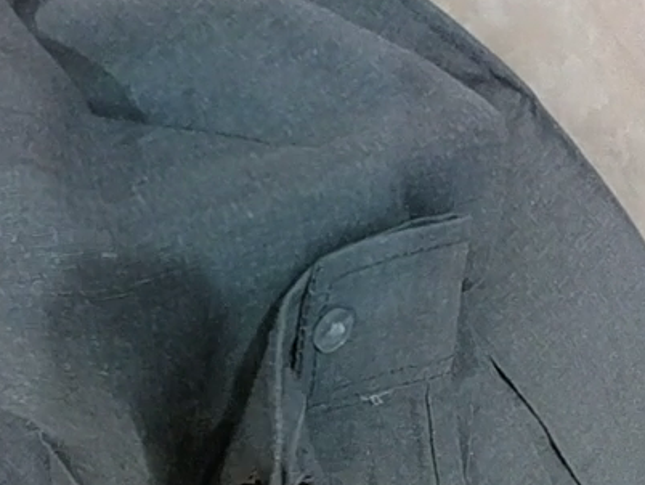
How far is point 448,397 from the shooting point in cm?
17.1

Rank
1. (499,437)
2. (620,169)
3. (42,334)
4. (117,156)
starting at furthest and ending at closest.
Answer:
1. (620,169)
2. (499,437)
3. (117,156)
4. (42,334)

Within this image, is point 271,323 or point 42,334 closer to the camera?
point 42,334

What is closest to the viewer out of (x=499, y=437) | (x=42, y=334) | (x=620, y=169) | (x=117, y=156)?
(x=42, y=334)

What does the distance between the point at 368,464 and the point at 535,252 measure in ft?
0.296

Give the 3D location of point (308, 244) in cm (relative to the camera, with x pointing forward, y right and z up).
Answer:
(15.1, -0.4, -0.1)

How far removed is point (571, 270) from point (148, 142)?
5.90 inches

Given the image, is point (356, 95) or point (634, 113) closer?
point (356, 95)

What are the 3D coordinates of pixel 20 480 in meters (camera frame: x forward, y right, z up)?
(0.147, -0.096, -0.079)

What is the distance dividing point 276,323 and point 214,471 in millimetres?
44

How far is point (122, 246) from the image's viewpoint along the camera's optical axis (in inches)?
5.22

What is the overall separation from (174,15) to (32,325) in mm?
95

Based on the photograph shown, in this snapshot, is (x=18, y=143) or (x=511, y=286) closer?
(x=18, y=143)

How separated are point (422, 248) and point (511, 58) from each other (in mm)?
100

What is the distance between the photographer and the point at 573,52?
0.702 ft

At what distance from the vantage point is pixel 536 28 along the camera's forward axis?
0.211 metres

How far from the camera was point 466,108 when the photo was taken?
0.546ft

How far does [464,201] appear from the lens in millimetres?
172

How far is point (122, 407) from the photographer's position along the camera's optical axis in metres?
0.125

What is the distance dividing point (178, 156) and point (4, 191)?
0.049 metres

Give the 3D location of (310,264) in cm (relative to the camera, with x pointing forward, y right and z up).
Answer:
(15.1, -0.3, -0.6)

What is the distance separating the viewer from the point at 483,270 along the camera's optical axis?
0.579 feet

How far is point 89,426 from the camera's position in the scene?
0.122 m
